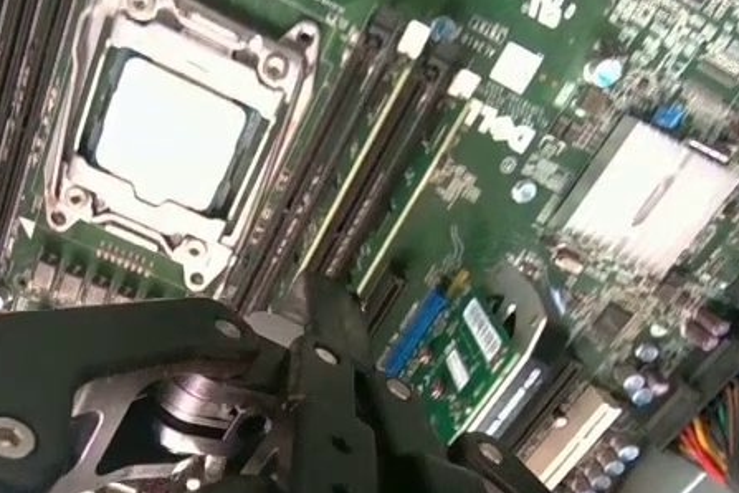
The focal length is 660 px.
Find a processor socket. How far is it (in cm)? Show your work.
Position in the image: (182, 110)
Opposite edges: (134, 243), (211, 9)
Size in pixels = sqrt((211 - 134)**2 + (243 - 9)**2) = 246 px
Physical size ~ 8.4 cm
Distance = focal length * physical size / size in pixels = 660 * 8.4 / 246 = 22.5 cm
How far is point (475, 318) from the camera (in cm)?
21.8
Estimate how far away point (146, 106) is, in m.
0.218
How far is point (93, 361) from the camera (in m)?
0.092
